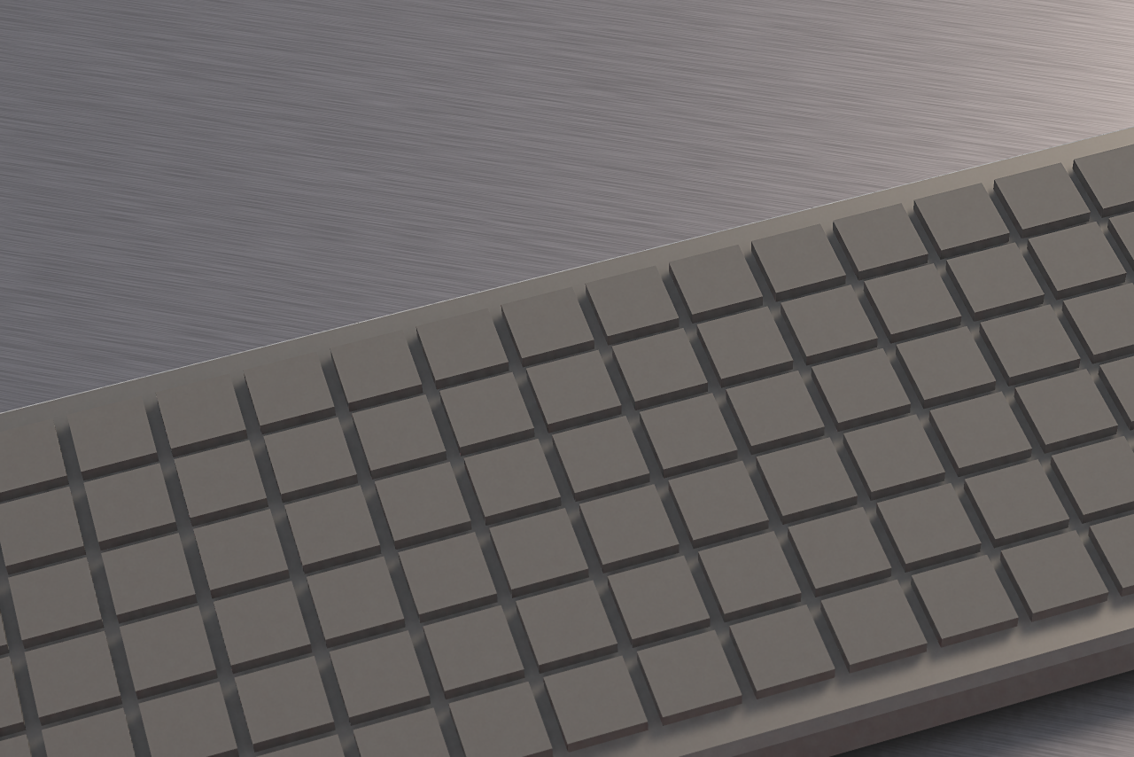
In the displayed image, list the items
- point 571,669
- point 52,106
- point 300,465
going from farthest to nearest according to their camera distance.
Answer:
point 52,106, point 300,465, point 571,669

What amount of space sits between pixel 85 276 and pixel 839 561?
0.192 metres

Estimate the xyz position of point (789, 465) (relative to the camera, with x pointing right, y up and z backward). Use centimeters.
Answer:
(4.5, -1.8, -57.7)

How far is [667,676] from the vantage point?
545 millimetres

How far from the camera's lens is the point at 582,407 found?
1.931 feet

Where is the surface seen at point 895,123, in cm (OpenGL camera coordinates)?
(7.7, 6.0, -66.2)

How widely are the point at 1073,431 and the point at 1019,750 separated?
0.229ft

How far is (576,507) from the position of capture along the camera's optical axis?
1.889ft

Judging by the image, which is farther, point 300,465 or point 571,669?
point 300,465

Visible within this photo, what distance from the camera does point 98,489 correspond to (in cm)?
58.0

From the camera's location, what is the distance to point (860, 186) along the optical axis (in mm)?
650

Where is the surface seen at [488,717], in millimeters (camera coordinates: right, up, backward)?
(-15, -65, -540)

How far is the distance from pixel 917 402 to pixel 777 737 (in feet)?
0.287

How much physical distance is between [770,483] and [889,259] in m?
0.067

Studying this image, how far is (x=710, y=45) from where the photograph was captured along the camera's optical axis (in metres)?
0.682

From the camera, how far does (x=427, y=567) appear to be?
22.19 inches

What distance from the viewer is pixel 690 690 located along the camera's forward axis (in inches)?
21.36

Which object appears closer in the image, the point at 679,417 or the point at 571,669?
the point at 571,669

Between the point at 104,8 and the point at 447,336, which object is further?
the point at 104,8

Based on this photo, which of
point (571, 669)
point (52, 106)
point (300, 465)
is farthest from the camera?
point (52, 106)

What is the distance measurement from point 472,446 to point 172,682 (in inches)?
3.19

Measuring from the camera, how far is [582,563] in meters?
0.563

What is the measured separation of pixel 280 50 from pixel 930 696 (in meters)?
0.244
